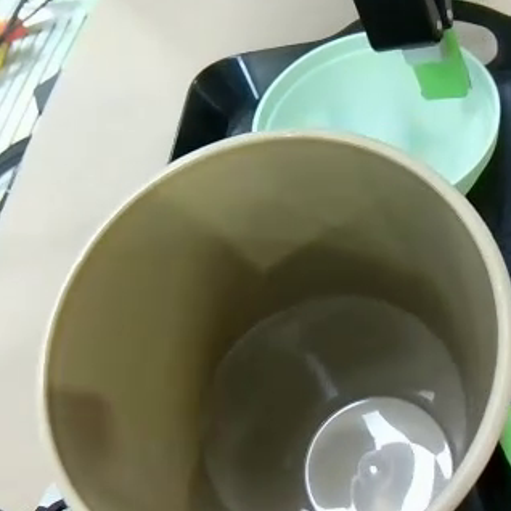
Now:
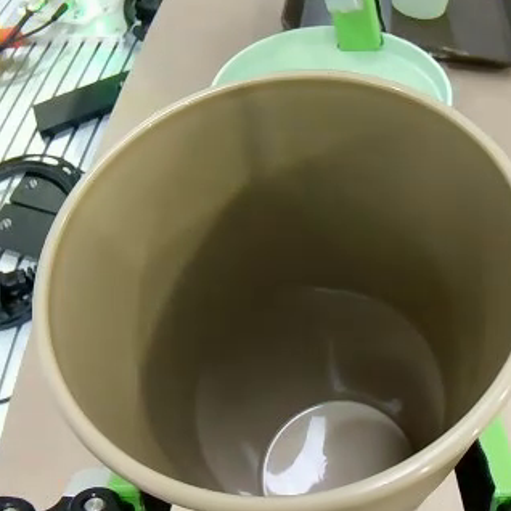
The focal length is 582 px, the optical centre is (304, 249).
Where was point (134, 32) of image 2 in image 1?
out of view
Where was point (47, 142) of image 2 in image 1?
hidden
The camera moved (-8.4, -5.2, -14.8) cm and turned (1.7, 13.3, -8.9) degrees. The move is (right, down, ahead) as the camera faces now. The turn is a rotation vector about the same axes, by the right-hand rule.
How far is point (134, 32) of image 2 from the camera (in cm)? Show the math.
Same point in image 1: out of view, so can't triangulate
Depth ~ 82.3 cm
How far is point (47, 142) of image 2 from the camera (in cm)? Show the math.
Same point in image 1: hidden, so can't triangulate
Depth ~ 72.3 cm
